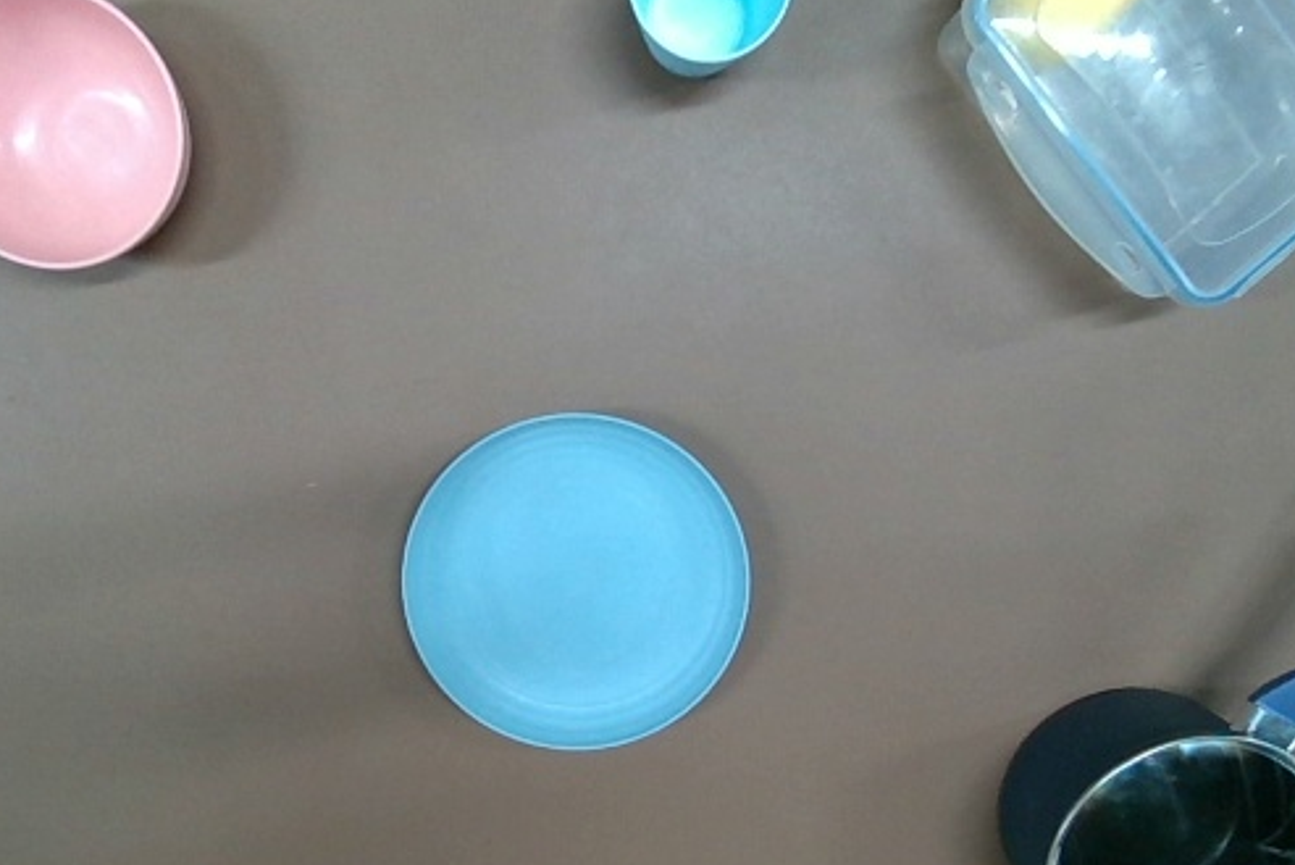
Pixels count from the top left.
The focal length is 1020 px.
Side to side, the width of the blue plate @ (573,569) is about 20.3 centimeters.
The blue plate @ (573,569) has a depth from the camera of 60.7 centimeters.
